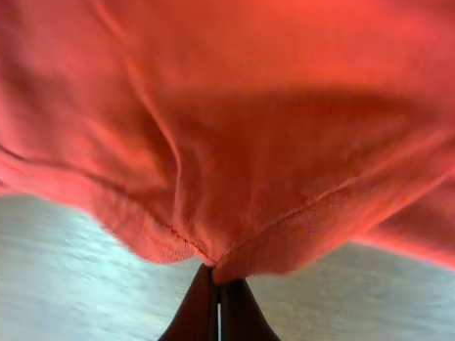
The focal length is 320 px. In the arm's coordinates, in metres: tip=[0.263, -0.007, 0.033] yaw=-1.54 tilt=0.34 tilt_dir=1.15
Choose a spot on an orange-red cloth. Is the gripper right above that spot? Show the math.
Orange-red cloth: pixel (232, 165)
Where the gripper would land: (241, 237)
Error right in the image ≈ -0.004 m
Error up in the image ≈ 0.026 m
Image right, in the arm's axes = (cos(yaw), sin(yaw)) = (cos(-1.54), sin(-1.54)) = (0.031, -1.000)
Image up, in the arm's axes = (-sin(yaw), cos(yaw)) = (1.000, 0.031)
Move = error right · image right + error up · image up = -0.004 · (0.031, -1.000) + 0.026 · (1.000, 0.031) = (0.026, 0.005) m
New position = tip + move = (0.263, -0.007) + (0.026, 0.005) = (0.289, -0.002) m
Length of the move = √(0.026² + 0.005²) = 0.026 m
Lined up (within 0.02 m)? 0.026 ≥ 0.02, so no
